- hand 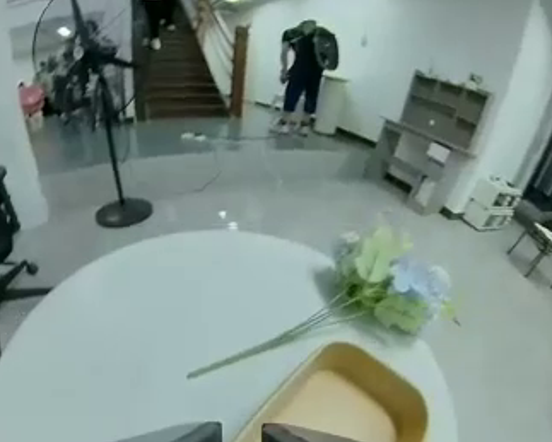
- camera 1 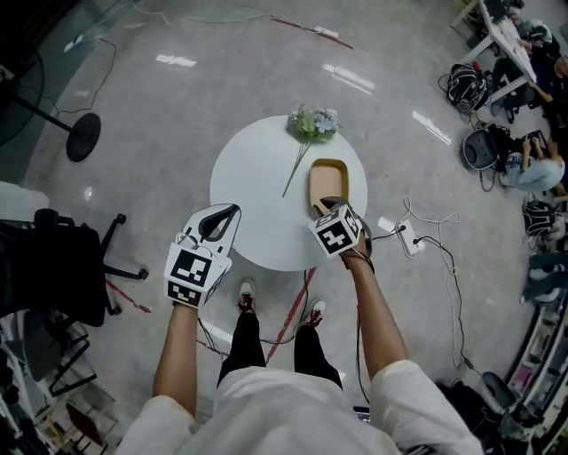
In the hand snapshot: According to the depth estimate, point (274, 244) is 0.46 metres from the camera.
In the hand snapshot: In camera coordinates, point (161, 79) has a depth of 3.97 metres.
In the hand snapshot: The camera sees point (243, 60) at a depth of 3.95 metres.
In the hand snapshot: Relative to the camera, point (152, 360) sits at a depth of 0.23 metres.
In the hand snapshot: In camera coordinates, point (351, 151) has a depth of 3.16 metres.
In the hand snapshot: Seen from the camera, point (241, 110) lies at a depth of 4.33 metres.
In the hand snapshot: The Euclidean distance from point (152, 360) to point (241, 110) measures 4.57 metres.
